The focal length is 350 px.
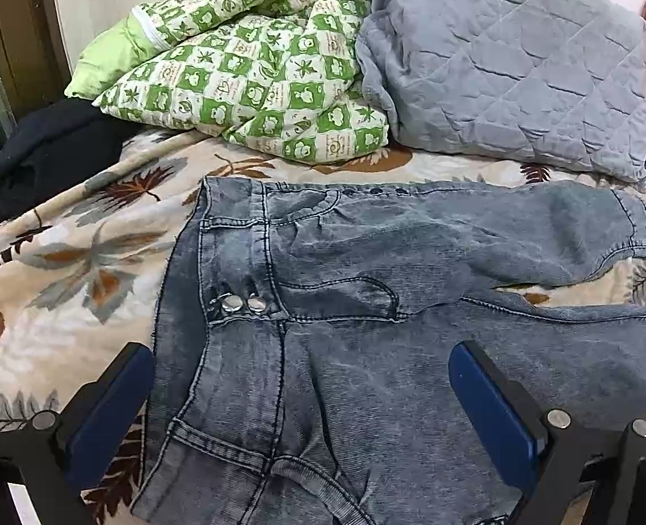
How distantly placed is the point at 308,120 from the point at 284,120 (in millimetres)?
30

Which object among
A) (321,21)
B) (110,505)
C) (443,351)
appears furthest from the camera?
(321,21)

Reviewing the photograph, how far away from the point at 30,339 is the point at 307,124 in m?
0.39

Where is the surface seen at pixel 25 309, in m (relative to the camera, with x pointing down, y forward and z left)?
(0.053, 0.255, 0.296)

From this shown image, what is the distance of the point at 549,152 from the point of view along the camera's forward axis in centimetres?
44.9

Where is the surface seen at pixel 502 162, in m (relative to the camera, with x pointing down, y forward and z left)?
(-0.151, 0.477, -0.280)

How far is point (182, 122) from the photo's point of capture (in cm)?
42.2

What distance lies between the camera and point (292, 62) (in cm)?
38.8

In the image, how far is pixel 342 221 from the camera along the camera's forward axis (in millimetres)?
318

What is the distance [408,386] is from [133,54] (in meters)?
0.56

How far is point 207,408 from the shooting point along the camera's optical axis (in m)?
0.20

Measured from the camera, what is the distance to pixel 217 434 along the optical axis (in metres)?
0.19

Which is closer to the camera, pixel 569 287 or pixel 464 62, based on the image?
pixel 569 287

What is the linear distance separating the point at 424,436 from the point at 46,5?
106.7 centimetres

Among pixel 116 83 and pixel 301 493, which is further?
pixel 116 83

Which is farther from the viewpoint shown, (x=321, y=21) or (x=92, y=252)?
(x=321, y=21)

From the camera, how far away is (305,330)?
0.25 metres

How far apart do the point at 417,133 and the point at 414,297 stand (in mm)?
278

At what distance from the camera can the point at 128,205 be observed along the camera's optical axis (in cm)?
37.9

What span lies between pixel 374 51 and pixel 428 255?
0.31 m

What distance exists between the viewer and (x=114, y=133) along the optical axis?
42.6 cm

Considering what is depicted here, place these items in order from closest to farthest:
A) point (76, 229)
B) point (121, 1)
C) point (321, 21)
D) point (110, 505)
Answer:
point (110, 505) < point (76, 229) < point (321, 21) < point (121, 1)

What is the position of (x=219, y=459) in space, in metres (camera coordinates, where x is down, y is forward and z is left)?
(0.120, 0.181, 0.060)
